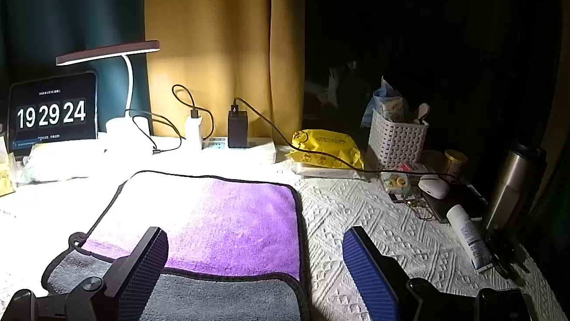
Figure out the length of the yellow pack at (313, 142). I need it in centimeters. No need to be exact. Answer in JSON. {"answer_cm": 13}
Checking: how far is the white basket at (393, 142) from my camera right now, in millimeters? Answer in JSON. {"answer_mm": 471}
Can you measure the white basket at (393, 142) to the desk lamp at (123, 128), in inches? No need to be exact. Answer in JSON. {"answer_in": 21}
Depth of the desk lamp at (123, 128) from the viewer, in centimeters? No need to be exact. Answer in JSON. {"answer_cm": 50}
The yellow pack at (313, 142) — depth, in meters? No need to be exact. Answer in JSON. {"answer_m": 0.48}
